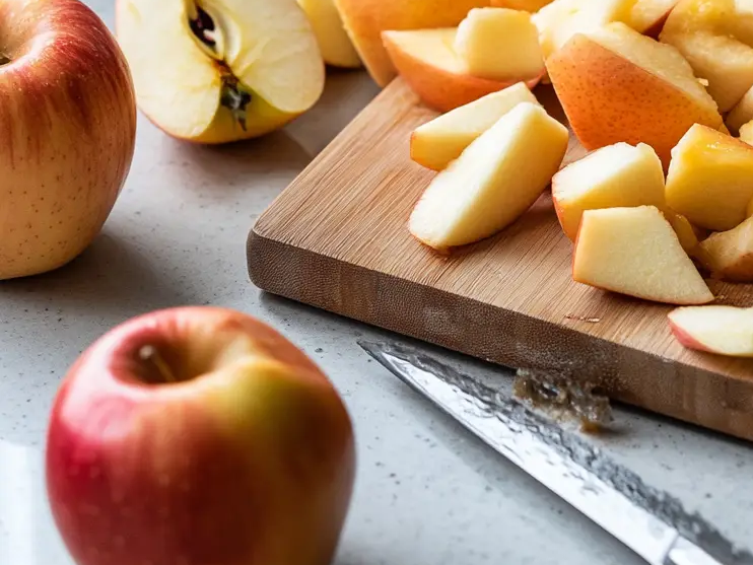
the apple with red and yellow skin at 199,470 camera distance = 58 centimeters
Euclidean distance the point at 33,61 to the apple chunk with yellow skin at 215,44 = 8 centimeters
Euclidean distance the chopped apple piece at 628,90 to the apple with red and yellow skin at 199,470 = 20 centimeters
camera range to the apple chunk with yellow skin at 215,44 = 76 centimeters
the chopped apple piece at 628,90 camera range = 72 centimeters
